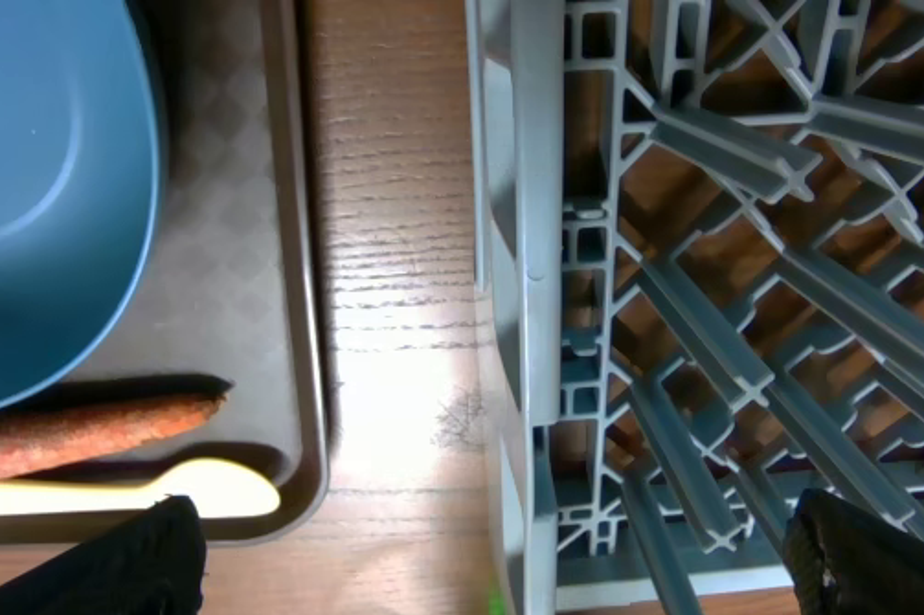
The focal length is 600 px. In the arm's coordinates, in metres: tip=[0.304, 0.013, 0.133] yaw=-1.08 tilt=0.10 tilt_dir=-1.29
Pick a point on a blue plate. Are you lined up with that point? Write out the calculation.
Blue plate: pixel (30, 101)
Spot straight below the gripper: (448, 252)
Gap right in the image ≈ -0.131 m
Gap up in the image ≈ 0.056 m
Image right, in the arm's axes = (cos(yaw), sin(yaw)) = (cos(-1.08), sin(-1.08)) = (0.471, -0.882)
Image up, in the arm's axes = (-sin(yaw), cos(yaw)) = (0.882, 0.471)
Move = gap right × image right + gap up × image up = -0.131 × (0.471, -0.882) + 0.056 × (0.882, 0.471) = (-0.012, 0.142) m
Goal = tip + move = (0.304, 0.013) + (-0.012, 0.142) = (0.292, 0.155) m
Distance to move = √((-0.012)² + 0.142²) = 0.143 m
Lined up (within 0.02 m)? 0.143 ≥ 0.02, so no
